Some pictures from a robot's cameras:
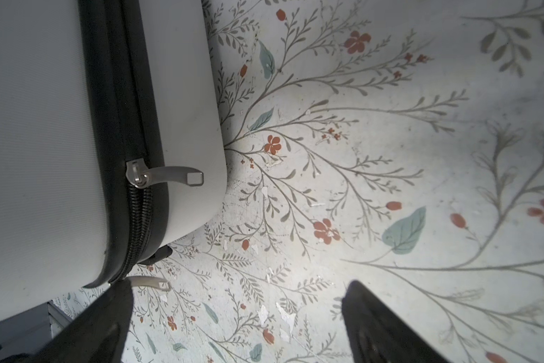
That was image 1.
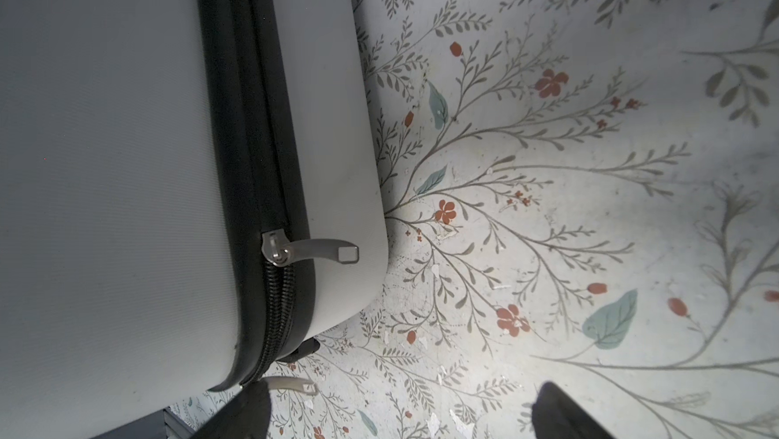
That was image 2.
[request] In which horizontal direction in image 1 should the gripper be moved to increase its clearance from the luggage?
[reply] right
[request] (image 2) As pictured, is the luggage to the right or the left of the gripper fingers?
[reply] left
